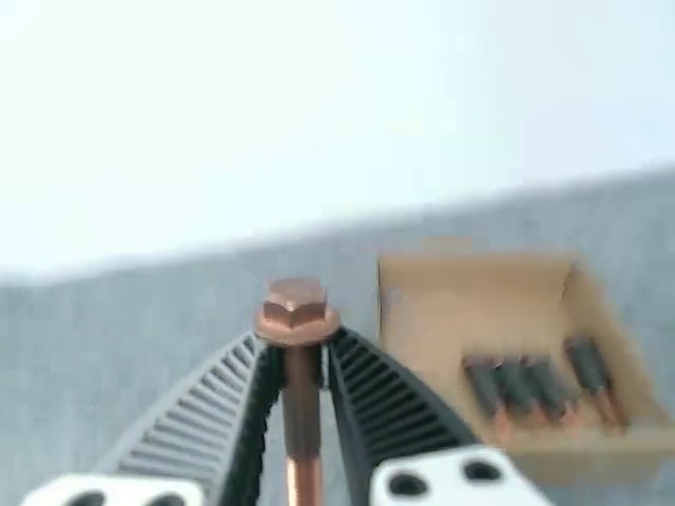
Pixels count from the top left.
Say how much deeper the box at (x=443, y=306) sits than the copper bolt at (x=301, y=391). In cm, please.
Answer:
24.7 cm
Depth reading at pixel (x=584, y=487)? In cm, please.
Answer:
26.3 cm
Looking at this photo, what's the depth of pixel (x=486, y=67)? In cm, please.
Answer:
42.2 cm
